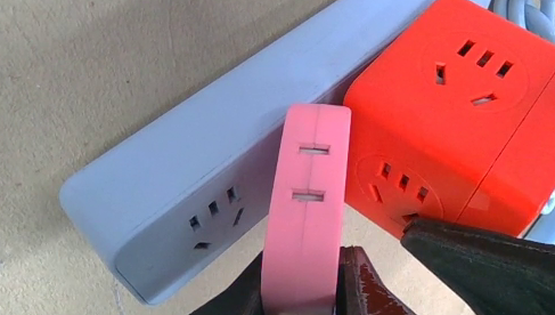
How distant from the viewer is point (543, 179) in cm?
11.3

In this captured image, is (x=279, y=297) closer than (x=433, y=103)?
Yes

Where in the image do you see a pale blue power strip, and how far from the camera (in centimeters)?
(214,162), 12.7 centimeters

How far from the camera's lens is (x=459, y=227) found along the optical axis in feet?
0.415

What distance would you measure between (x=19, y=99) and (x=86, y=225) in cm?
4.4

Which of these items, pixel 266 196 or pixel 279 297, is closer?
pixel 279 297

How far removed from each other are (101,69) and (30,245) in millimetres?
57

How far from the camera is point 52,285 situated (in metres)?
0.162

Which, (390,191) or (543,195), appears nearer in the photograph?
(543,195)

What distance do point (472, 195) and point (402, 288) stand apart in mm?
171

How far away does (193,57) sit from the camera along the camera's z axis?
16.5cm

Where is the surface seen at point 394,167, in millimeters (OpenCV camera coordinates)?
(32, 3, 131)

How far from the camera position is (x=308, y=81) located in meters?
0.140

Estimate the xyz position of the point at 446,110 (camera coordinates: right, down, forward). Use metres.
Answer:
(0.045, -0.013, 0.125)

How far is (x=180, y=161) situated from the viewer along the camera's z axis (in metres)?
0.128

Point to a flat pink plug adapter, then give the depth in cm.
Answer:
[308,215], 10.7 cm

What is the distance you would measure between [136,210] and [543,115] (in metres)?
0.107

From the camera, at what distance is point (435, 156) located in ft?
0.395

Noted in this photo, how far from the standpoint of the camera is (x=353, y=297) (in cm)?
9.8
